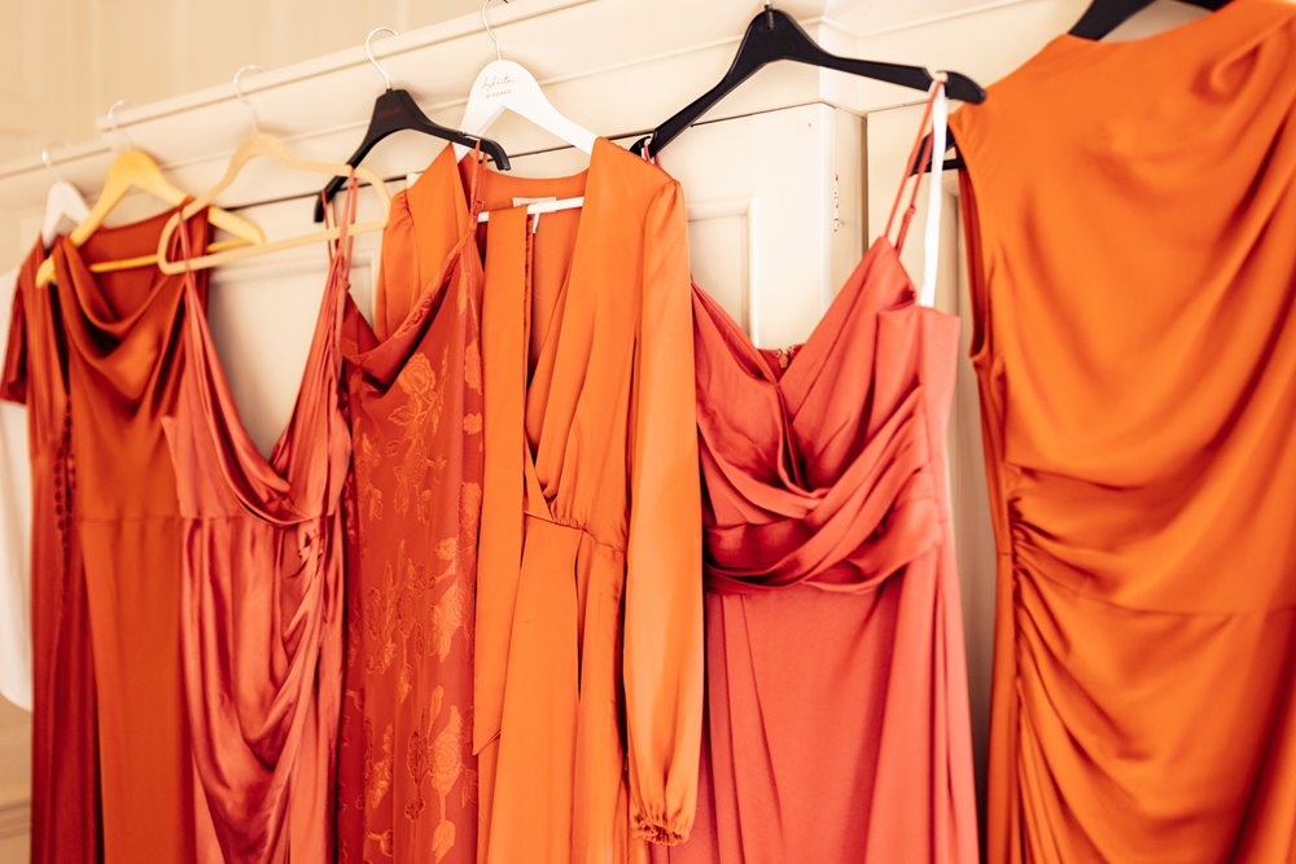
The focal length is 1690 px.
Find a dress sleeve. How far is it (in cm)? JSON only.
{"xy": [665, 540], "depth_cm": 174.0}
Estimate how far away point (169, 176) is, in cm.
238.3
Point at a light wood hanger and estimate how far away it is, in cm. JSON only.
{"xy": [232, 172], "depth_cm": 218.3}
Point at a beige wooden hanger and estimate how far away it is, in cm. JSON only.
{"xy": [156, 187], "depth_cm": 231.4}
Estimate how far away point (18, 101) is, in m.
2.926
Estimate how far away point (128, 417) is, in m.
2.337
